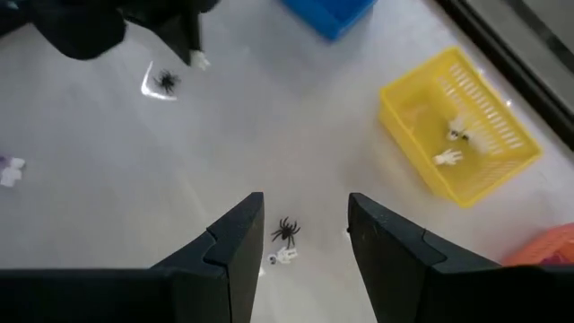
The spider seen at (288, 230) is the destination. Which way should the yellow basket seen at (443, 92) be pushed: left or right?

Left.

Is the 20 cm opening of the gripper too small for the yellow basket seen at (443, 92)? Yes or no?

No.

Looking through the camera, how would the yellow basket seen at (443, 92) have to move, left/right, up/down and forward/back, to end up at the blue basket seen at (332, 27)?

Left by 14.3 cm; up by 8.0 cm; back by 0.7 cm.

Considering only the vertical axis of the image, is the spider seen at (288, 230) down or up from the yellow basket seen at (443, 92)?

Down.

